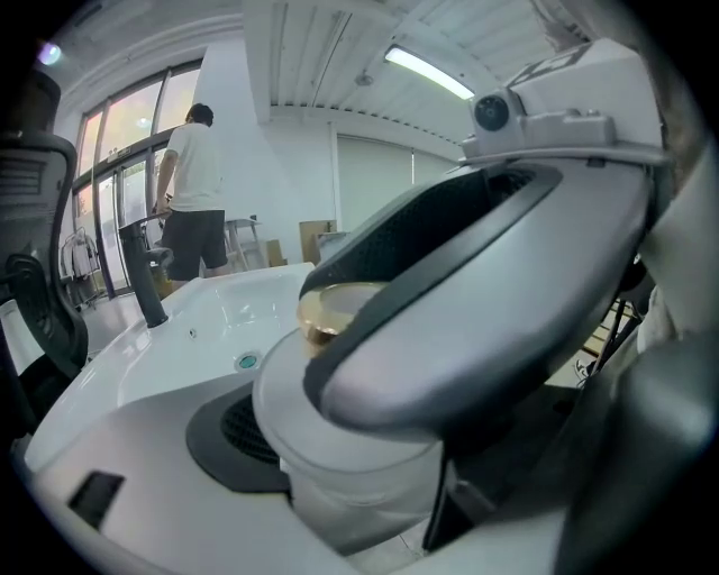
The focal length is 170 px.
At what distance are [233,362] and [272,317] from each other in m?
0.160

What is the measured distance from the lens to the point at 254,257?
2.197m

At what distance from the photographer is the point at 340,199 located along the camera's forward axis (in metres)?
2.722

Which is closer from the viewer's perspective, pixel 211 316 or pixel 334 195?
pixel 211 316

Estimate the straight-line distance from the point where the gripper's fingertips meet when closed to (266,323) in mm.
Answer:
380

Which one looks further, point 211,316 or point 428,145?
point 428,145

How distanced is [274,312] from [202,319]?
17.8cm

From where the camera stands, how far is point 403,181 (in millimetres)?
3076

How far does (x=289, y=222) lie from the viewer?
2469 mm

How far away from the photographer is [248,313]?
0.402 metres

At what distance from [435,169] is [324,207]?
2.815 meters

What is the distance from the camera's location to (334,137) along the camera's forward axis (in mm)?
2255

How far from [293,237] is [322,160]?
4.468 ft

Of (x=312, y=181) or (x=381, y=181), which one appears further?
(x=381, y=181)

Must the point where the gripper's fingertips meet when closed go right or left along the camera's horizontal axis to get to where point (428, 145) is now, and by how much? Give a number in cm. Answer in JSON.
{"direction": "right", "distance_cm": 150.9}

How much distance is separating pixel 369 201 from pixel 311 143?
4.594ft

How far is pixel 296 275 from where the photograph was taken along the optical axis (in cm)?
43.5

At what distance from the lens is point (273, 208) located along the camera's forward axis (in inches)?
90.65

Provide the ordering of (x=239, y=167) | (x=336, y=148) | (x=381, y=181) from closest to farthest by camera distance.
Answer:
(x=239, y=167)
(x=336, y=148)
(x=381, y=181)

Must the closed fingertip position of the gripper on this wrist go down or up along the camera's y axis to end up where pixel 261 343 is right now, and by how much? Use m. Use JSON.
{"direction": "down", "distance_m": 0.075}

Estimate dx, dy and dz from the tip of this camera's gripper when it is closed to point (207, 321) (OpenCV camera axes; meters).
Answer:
(-0.342, 0.026, 0.186)

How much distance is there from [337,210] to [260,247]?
1.372 metres

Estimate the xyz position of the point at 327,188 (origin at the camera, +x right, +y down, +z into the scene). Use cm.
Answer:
(-51.5, -160.5, 252.6)

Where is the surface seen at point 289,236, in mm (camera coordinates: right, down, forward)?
(-1111, -793, 2535)

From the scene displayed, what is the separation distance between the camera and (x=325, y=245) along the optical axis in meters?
2.212

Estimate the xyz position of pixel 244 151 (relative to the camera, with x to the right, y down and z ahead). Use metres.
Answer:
(-1.694, -2.000, 1.821)

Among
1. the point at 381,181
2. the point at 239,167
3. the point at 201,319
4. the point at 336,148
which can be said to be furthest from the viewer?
the point at 381,181
